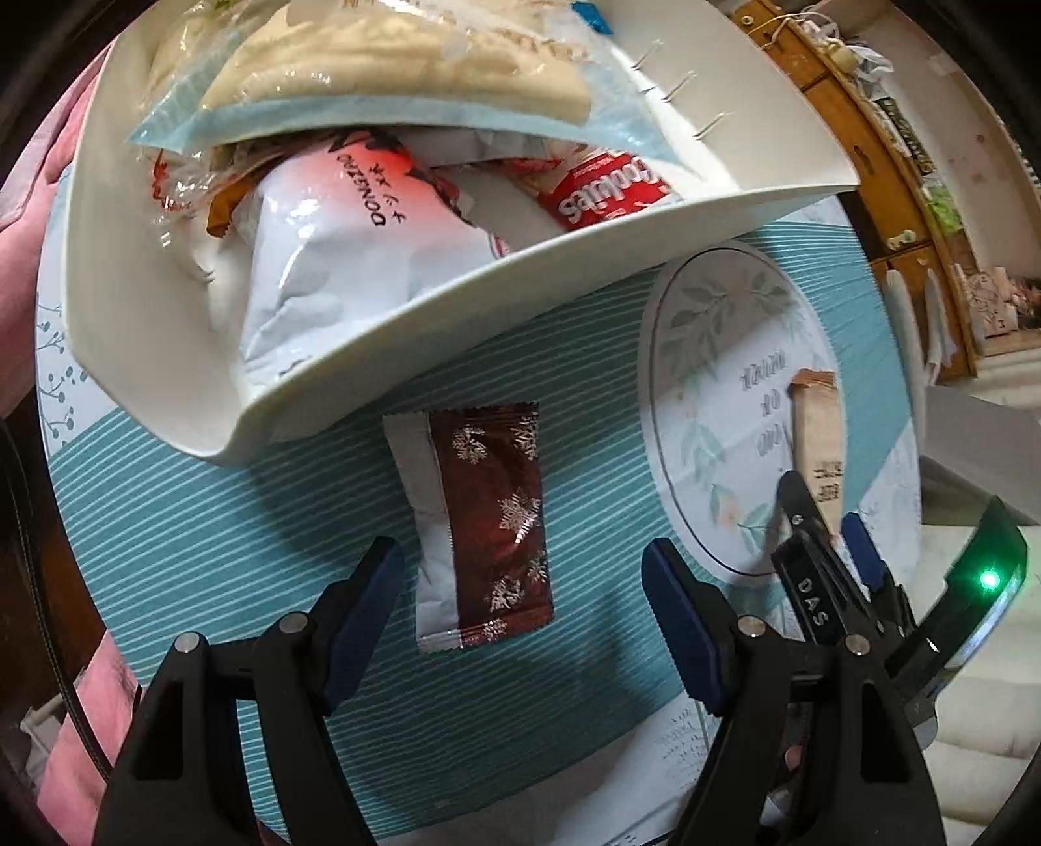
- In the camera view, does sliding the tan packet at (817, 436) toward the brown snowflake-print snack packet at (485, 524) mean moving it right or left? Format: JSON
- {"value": "left"}
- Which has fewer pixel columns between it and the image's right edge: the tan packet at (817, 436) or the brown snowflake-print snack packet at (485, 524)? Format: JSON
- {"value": "the tan packet"}
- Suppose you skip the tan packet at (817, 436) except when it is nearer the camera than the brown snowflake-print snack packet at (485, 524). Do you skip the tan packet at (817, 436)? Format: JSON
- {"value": "yes"}
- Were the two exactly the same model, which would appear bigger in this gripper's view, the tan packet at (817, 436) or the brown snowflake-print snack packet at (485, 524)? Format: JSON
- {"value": "the brown snowflake-print snack packet"}
